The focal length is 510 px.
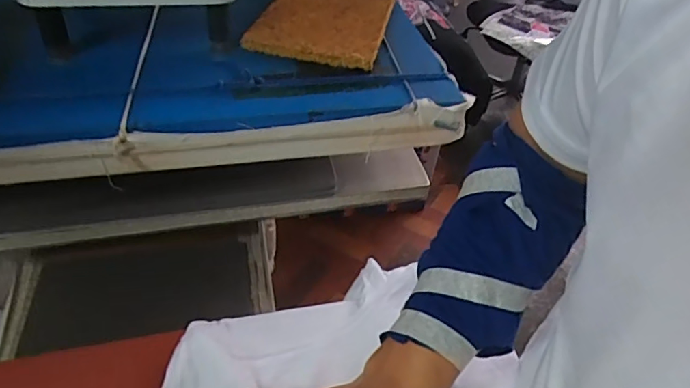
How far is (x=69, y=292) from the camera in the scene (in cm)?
58.5

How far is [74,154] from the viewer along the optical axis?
0.433 meters

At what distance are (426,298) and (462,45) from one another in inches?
46.98

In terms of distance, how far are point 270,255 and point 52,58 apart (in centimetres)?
116.5

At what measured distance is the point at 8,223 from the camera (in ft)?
1.686

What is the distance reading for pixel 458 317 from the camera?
363 millimetres

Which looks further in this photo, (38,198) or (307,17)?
(307,17)

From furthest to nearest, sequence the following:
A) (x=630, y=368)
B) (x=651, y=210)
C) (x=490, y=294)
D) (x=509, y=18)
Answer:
1. (x=509, y=18)
2. (x=490, y=294)
3. (x=630, y=368)
4. (x=651, y=210)

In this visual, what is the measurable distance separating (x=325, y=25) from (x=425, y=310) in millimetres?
351

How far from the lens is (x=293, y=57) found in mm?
522

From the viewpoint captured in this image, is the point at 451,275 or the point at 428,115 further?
the point at 428,115

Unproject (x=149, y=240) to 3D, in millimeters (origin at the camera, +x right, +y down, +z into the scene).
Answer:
(-224, 53, 603)

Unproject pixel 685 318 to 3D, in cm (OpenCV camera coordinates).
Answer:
(13.0, 4.7, 19.2)

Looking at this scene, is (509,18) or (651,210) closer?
(651,210)

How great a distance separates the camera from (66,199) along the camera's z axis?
0.516 metres

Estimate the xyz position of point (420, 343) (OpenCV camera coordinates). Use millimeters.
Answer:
(51, 100, 349)

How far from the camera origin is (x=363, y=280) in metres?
0.468

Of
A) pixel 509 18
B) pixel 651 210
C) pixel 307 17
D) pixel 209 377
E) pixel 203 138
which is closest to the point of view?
pixel 651 210

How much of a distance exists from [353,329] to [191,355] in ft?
0.418

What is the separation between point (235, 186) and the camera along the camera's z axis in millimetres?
548

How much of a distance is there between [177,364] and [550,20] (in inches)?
81.05

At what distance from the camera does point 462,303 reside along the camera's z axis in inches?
14.11

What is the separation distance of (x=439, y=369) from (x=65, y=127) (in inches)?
13.70
